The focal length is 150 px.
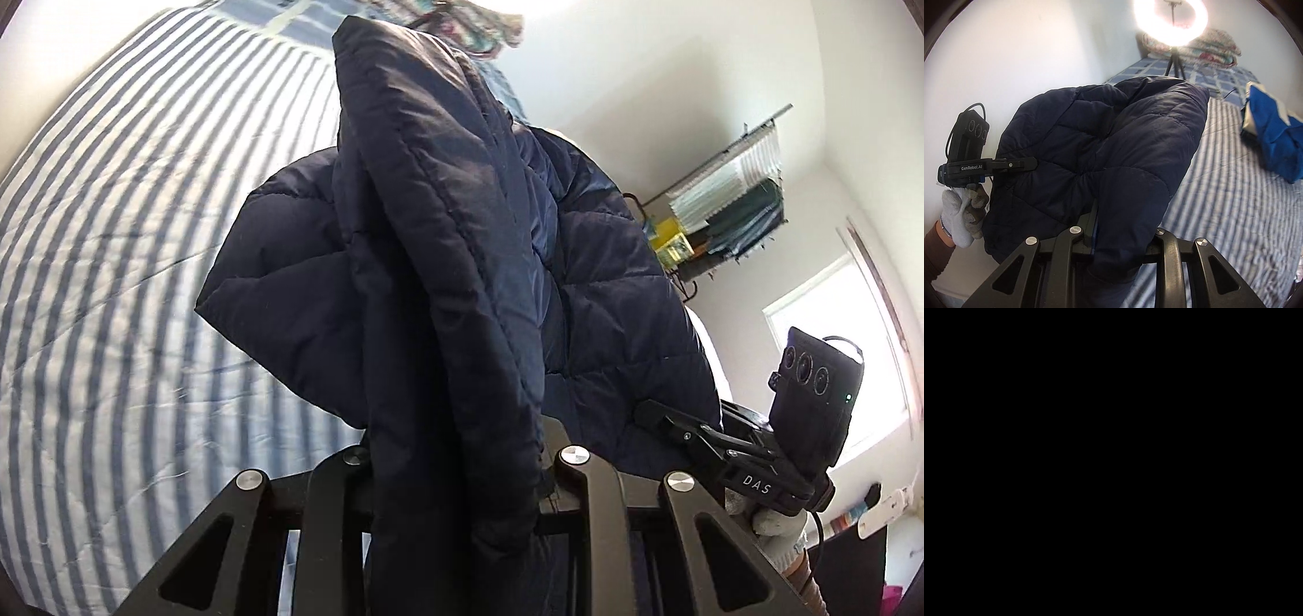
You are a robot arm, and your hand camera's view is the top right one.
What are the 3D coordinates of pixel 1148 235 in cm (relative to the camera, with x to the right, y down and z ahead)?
(1.7, 3.6, 6.7)

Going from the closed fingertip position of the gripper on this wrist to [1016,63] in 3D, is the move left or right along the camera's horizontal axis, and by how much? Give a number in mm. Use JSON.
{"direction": "left", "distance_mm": 316}

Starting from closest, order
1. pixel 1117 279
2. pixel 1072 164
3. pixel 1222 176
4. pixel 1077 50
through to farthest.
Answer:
pixel 1117 279
pixel 1072 164
pixel 1222 176
pixel 1077 50

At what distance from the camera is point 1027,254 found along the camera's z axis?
1.92 inches

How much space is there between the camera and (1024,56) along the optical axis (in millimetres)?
304

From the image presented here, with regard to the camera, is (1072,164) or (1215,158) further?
(1215,158)

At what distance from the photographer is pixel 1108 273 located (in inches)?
2.32

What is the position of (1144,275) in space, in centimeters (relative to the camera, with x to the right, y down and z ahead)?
(5.0, 19.3, 19.5)

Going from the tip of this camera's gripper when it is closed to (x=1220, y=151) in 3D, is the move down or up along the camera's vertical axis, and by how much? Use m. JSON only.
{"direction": "up", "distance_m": 0.068}

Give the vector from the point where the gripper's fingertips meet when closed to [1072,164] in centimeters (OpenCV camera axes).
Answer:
(-4.6, -3.6, 2.1)

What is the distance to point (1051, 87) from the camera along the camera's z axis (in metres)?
0.445

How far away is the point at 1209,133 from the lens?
1.112ft

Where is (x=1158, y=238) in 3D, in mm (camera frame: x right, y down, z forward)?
(23, 40, 68)

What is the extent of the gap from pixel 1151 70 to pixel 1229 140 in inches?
26.23

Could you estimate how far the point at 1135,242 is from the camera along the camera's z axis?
0.062 m

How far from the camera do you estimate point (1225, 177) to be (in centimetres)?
25.5

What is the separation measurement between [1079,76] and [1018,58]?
284mm

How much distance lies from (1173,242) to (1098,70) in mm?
737

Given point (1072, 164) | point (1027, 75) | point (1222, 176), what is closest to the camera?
point (1072, 164)

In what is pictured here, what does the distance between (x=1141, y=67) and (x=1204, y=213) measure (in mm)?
929

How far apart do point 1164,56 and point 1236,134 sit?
901mm

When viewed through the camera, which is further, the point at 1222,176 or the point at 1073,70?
the point at 1073,70

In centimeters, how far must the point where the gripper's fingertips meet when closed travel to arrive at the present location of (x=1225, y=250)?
24.3

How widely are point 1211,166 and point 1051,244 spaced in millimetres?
341

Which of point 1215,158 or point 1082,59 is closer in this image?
point 1215,158

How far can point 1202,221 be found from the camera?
0.731 ft

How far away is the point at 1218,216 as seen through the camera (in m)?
0.216
